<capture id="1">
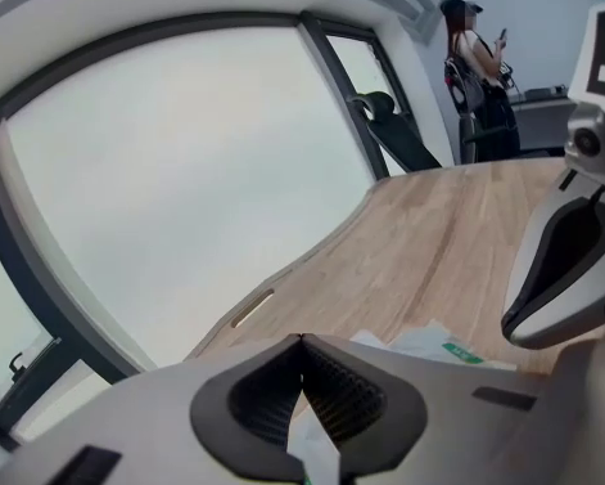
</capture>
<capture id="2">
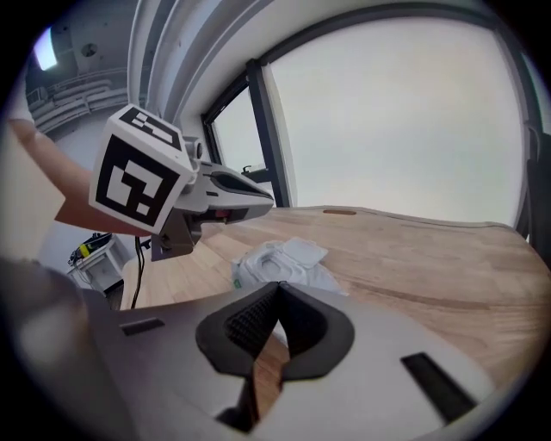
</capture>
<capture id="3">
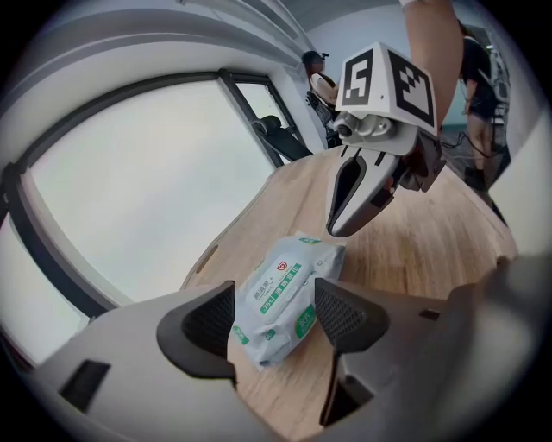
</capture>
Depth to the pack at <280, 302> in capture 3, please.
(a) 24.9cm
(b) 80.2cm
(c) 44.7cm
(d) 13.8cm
(d)

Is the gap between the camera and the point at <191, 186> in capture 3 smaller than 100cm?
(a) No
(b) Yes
(b)

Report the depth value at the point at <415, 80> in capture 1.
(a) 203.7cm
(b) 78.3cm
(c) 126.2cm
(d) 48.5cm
(c)

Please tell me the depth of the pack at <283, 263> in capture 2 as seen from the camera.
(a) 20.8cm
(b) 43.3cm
(a)

